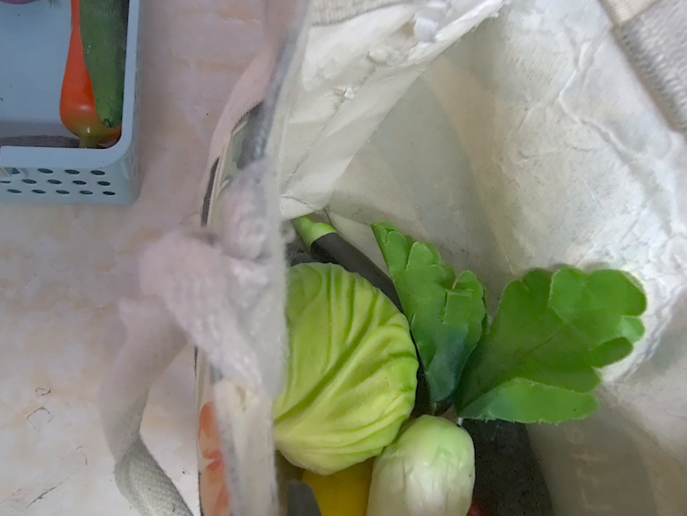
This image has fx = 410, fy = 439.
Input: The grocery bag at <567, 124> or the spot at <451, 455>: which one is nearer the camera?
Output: the grocery bag at <567, 124>
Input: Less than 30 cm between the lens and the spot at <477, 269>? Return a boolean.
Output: true
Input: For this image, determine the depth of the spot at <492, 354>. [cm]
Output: 20.5 cm
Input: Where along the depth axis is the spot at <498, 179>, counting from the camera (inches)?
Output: 7.7 in
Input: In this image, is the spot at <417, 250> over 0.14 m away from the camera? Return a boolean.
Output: true
